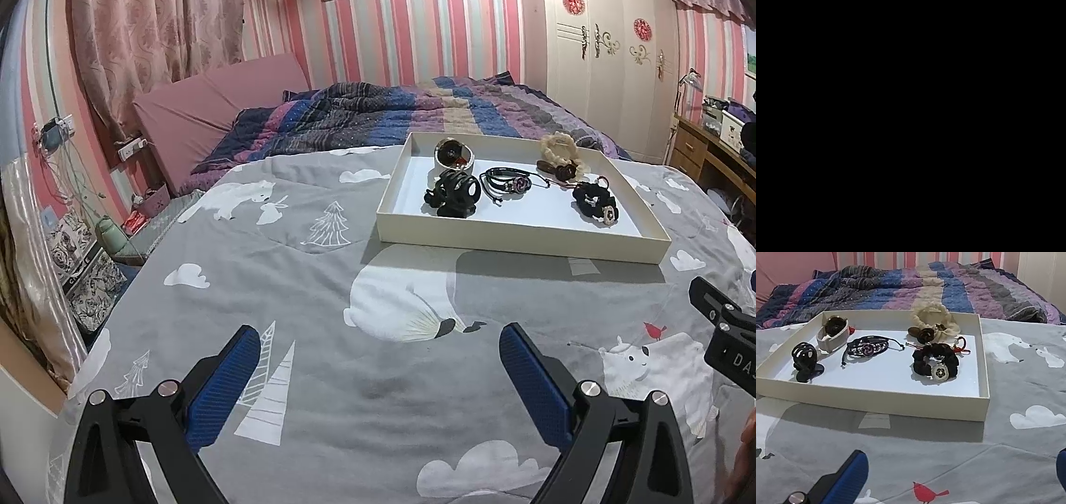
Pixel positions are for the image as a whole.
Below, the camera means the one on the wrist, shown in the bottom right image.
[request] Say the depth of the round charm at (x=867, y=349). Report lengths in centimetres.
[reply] 35.3
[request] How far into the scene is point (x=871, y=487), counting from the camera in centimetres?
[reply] 18.4
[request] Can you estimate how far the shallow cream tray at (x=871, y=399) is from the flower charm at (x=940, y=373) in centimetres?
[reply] 10.0
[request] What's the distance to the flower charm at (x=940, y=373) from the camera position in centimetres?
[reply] 29.7
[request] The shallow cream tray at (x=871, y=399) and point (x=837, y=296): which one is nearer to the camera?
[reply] shallow cream tray at (x=871, y=399)
